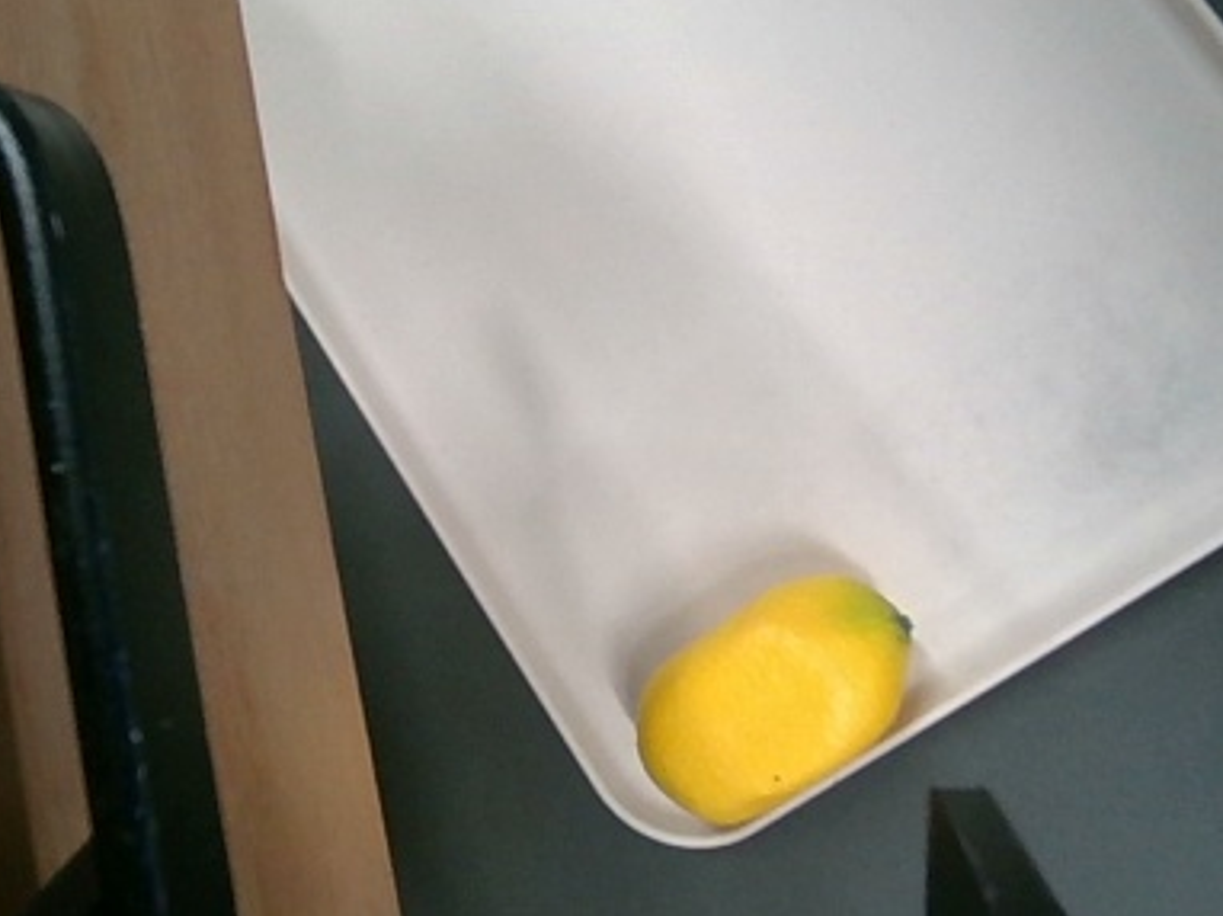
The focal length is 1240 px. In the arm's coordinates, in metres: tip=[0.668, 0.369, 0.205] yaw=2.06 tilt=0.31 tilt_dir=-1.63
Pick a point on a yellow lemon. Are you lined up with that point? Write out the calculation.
Yellow lemon: at (760, 706)
Where the gripper would land: (782, 599)
Gap right in the image ≈ -0.005 m
Gap up in the image ≈ -0.027 m
Image right, in the arm's axes = (cos(yaw), sin(yaw)) = (cos(2.06), sin(2.06)) = (-0.470, 0.883)
Image up, in the arm's axes = (-sin(yaw), cos(yaw)) = (-0.883, -0.470)
Move = gap right × image right + gap up × image up = -0.005 × (-0.470, 0.883) + (-0.027) × (-0.883, -0.470) = (0.026, 0.008) m
Target = tip + move = (0.668, 0.369) + (0.026, 0.008) = (0.694, 0.377) m
Length of the move = √(0.026² + 0.008²) = 0.027 m
Lined up (within 0.02 m)? 0.027 ≥ 0.02, so no
